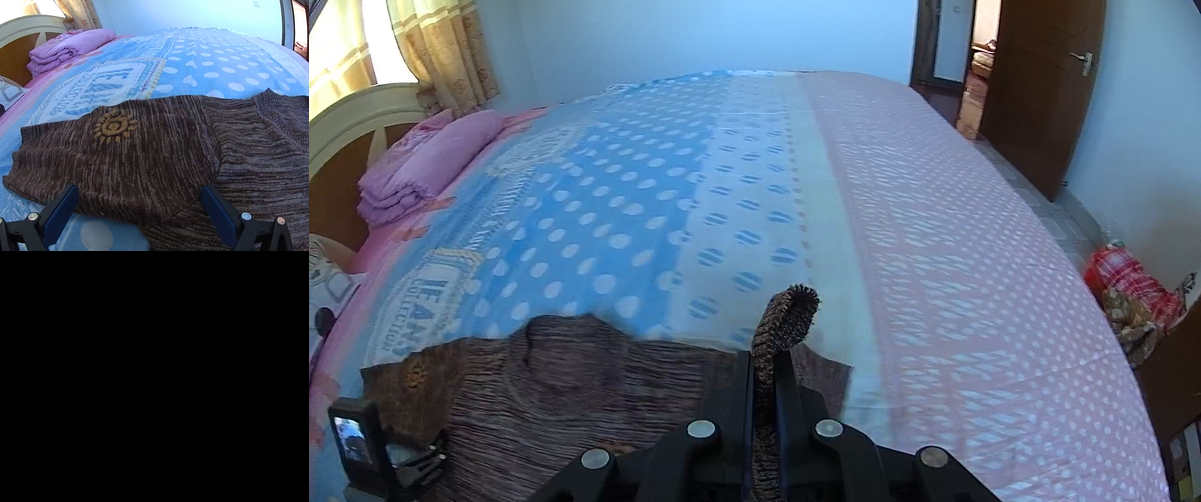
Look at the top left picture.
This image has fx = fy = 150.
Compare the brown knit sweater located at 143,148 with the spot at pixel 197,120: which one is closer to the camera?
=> the brown knit sweater located at 143,148
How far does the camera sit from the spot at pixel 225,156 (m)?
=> 0.12 m
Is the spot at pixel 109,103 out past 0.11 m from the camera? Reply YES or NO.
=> YES
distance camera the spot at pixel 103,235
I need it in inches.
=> 3 in
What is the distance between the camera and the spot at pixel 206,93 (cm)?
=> 21 cm
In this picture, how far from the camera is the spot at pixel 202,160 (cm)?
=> 12 cm
